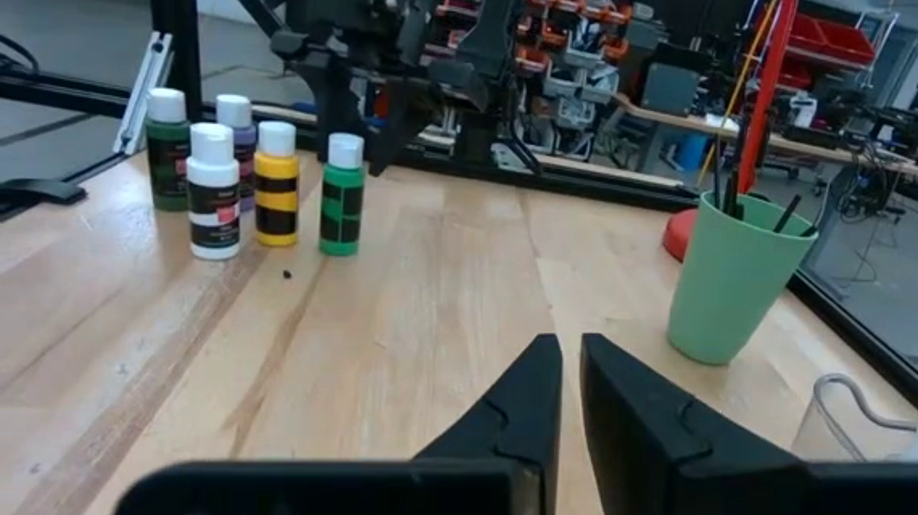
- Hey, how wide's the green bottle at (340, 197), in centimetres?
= 3.2
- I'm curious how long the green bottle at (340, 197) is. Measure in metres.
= 0.104
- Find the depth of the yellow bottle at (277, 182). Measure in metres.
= 0.413
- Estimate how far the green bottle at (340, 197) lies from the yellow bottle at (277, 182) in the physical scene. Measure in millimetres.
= 49
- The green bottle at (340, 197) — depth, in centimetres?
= 42.6
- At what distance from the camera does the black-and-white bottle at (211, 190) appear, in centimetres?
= 37.2
